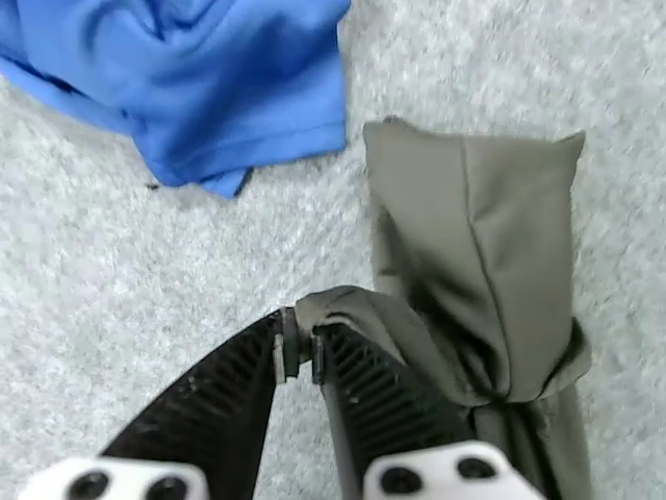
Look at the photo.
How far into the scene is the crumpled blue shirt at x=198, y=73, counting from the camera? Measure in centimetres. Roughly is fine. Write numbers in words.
nineteen centimetres

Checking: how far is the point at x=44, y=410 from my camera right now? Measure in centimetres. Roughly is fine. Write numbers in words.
twenty-seven centimetres

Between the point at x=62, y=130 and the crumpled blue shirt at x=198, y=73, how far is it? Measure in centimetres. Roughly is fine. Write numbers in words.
ten centimetres

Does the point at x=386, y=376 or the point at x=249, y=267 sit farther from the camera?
the point at x=249, y=267

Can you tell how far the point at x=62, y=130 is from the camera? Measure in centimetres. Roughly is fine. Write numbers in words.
twenty-four centimetres

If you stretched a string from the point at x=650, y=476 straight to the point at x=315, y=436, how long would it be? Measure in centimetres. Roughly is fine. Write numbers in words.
twenty centimetres

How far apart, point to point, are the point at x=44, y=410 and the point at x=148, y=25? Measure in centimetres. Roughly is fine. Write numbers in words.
twenty-one centimetres

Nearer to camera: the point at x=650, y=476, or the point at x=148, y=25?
the point at x=148, y=25

